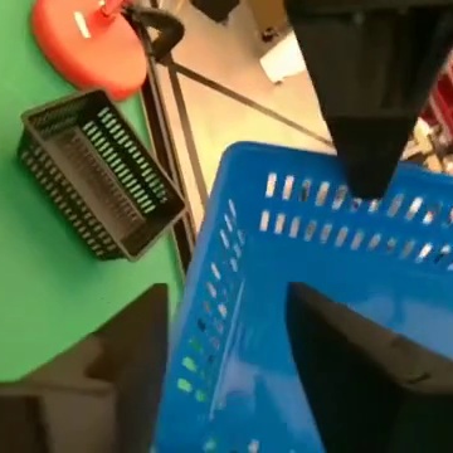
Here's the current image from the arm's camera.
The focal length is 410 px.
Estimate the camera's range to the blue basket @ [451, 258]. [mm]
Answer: 178 mm
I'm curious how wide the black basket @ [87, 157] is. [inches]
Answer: 6.1 in
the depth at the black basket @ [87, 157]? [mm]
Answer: 431 mm
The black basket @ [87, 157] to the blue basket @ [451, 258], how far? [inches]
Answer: 13.7 in
